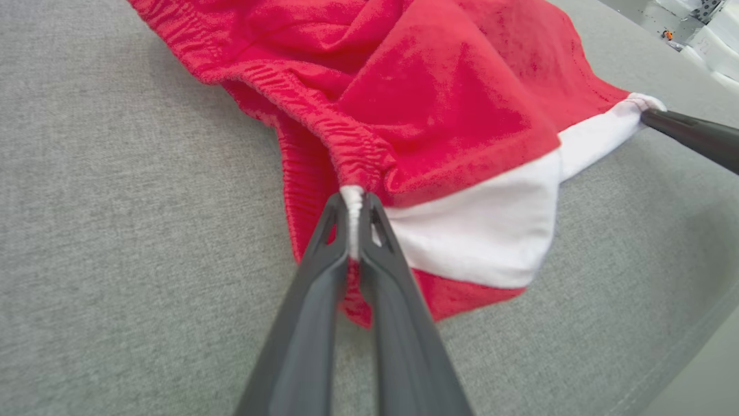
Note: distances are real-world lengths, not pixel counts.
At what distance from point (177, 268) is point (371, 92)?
9.5 centimetres

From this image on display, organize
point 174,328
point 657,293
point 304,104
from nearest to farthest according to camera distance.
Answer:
point 174,328, point 304,104, point 657,293

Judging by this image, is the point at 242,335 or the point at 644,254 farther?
the point at 644,254

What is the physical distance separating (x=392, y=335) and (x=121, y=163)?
124 mm

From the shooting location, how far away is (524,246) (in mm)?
106

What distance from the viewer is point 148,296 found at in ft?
0.345

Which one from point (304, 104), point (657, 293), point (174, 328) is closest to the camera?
point (174, 328)

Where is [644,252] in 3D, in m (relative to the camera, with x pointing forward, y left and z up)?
(0.196, -0.153, -0.025)

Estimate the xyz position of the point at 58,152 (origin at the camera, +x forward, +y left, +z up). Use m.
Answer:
(0.116, 0.120, 0.021)

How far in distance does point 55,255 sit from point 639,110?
331mm

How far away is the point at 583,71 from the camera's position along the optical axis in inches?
9.83

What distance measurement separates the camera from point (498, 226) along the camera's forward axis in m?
0.106

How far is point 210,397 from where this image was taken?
3.93 inches

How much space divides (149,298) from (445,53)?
131 mm

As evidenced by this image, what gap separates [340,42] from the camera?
145 mm

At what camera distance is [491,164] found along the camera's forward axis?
0.104 meters

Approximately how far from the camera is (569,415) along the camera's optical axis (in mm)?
136

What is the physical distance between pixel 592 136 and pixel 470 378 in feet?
0.567

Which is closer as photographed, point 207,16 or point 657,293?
point 207,16

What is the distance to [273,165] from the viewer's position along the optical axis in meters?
0.143

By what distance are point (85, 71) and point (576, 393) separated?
10.04 inches

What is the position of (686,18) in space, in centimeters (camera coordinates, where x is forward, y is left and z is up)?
(221.7, -214.0, 127.4)

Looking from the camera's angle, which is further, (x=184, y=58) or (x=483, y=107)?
(x=184, y=58)
